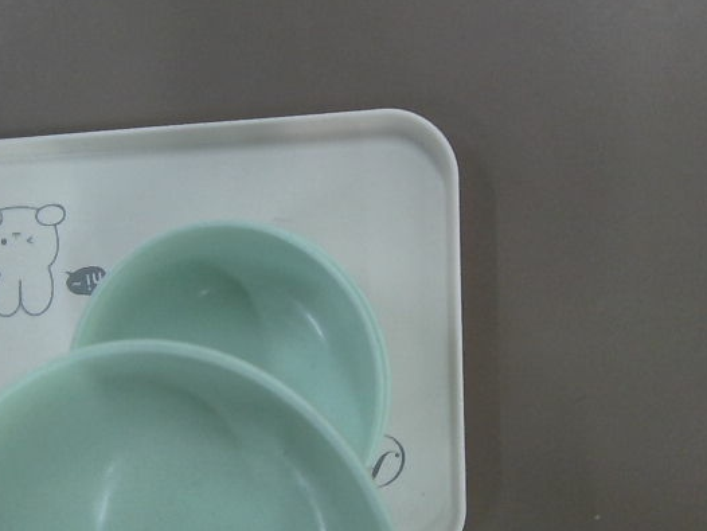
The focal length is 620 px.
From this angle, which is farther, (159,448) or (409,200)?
(409,200)

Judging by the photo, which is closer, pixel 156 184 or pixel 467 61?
pixel 467 61

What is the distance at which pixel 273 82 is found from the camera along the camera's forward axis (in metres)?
0.323

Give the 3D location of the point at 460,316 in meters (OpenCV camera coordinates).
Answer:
(0.051, 0.024, 0.294)

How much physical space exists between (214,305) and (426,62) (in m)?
0.158

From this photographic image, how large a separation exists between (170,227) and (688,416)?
267 mm

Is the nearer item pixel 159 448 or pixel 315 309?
pixel 159 448

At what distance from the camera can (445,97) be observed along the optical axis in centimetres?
30.2

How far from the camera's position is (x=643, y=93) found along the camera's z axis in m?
0.282

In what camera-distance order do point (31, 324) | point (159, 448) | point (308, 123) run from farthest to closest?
point (31, 324)
point (308, 123)
point (159, 448)

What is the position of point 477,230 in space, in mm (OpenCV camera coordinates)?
(59, -17, 297)

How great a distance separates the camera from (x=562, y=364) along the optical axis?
0.287 meters

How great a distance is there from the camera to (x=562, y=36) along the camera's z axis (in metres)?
0.291

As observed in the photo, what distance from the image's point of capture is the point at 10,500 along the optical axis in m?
0.185

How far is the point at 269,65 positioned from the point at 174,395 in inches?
7.44

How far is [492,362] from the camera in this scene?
0.294 meters

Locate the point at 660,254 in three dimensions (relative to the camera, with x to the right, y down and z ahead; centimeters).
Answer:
(13.8, -0.5, 27.9)

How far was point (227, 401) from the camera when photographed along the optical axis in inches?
8.26

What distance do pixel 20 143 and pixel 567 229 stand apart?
0.978 feet

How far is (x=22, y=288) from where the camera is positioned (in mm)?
351

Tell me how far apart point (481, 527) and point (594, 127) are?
19.4 cm

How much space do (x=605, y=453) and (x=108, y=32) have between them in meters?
0.336

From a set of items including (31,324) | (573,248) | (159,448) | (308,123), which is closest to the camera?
(159,448)
